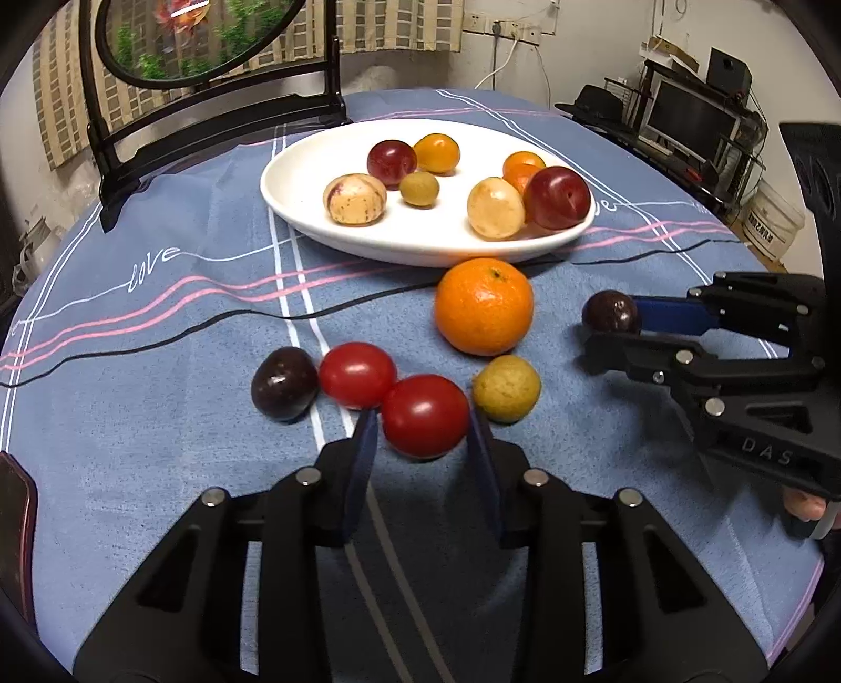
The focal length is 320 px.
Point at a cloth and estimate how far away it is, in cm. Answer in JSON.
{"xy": [433, 560], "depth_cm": 9.2}
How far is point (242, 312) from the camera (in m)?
0.147
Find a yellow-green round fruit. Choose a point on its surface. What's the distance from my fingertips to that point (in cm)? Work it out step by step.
Where the fingertips would meet: at (419, 417), depth ~ 13.1 cm
Yellow-green round fruit: at (506, 390), depth ~ 11.6 cm
Forward = object depth - fingertip depth = 11.6 - 13.1 = -1.5 cm
Right of the fingertips ~ 3.2 cm
Down from the fingertips ~ -1.4 cm
Straight-line distance = sqrt(forward**2 + right**2 + down**2) = sqrt((-1.5)**2 + 3.2**2 + (-1.4)**2) = 3.8 cm
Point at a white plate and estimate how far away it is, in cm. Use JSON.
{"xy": [433, 242], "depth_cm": 14.1}
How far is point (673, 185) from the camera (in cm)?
32.9
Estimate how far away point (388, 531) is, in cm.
9.9
